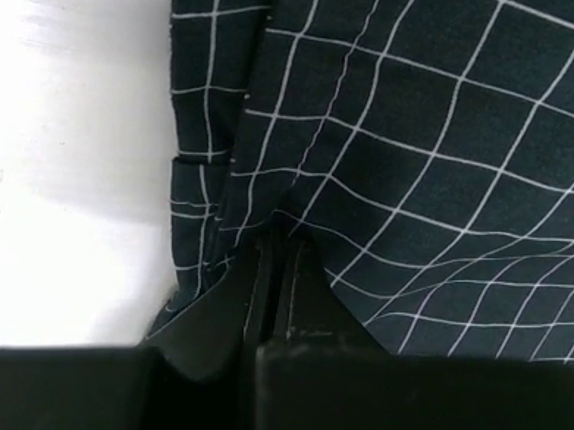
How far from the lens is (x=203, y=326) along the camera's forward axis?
0.292ft

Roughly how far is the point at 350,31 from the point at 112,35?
0.04 m

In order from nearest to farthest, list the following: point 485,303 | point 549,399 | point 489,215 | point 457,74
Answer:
1. point 549,399
2. point 457,74
3. point 489,215
4. point 485,303

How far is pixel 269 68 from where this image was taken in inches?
4.23

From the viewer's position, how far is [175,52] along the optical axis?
0.336ft

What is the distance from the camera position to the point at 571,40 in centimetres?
10.7

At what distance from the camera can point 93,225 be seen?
133 mm

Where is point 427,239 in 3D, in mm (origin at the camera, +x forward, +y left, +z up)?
(138, -34, -6)

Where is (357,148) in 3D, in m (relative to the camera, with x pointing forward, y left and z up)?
(0.123, -0.015, 0.014)

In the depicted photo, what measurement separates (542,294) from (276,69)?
0.12 meters

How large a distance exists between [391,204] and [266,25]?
0.05 metres

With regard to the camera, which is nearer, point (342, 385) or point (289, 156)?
point (342, 385)

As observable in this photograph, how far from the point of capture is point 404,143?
12.1 cm

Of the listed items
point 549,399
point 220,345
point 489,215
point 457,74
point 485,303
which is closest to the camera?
point 549,399

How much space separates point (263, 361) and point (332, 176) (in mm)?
96

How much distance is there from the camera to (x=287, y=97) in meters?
0.11

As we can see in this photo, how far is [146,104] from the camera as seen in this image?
4.40 inches

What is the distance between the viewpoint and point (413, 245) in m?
0.14

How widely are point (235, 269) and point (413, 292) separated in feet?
0.21

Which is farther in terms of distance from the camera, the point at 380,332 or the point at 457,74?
the point at 380,332

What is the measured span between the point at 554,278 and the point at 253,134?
0.11 meters

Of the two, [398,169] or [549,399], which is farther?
[398,169]

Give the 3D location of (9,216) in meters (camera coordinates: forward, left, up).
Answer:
(0.127, 0.060, 0.000)
